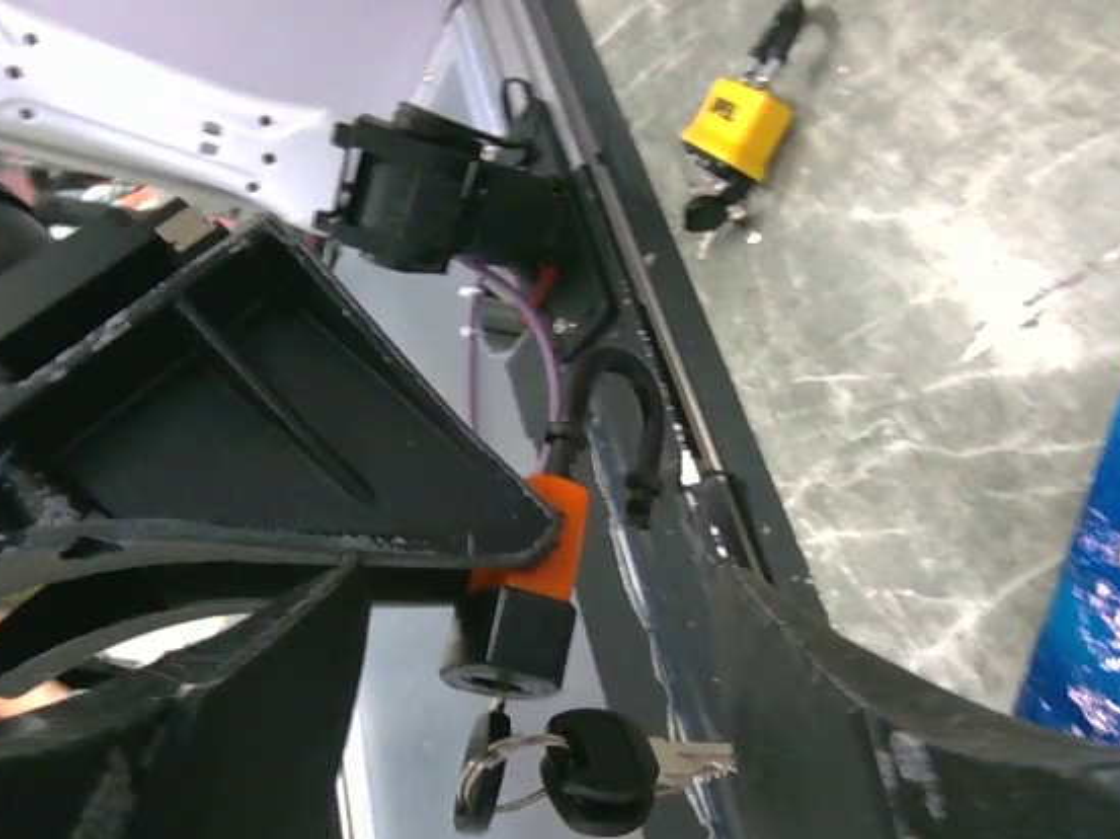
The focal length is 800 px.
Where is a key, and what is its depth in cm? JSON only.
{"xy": [604, 779], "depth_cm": 14.9}
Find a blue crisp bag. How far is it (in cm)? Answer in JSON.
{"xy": [1116, 657], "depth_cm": 22.3}
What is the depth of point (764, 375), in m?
0.379
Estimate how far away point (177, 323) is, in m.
0.139
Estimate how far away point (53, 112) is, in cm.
39.7
